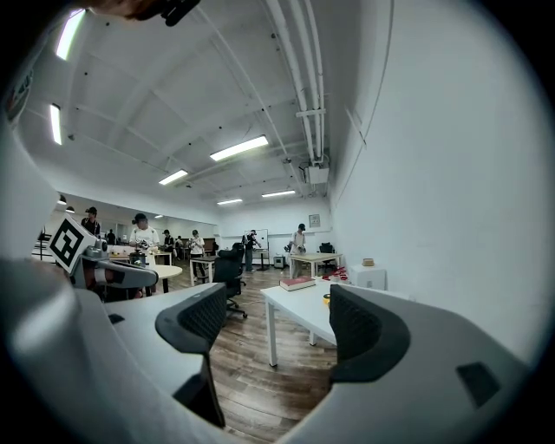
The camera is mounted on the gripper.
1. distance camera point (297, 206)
Approx. 5.76 m
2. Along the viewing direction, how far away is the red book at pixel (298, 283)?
Approx. 1.01 m
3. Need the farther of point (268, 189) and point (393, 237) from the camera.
Point (268, 189)
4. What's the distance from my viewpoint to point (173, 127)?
Approx. 2.24 m
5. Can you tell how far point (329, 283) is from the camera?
Approx. 1.05 m
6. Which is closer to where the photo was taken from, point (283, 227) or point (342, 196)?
Point (342, 196)
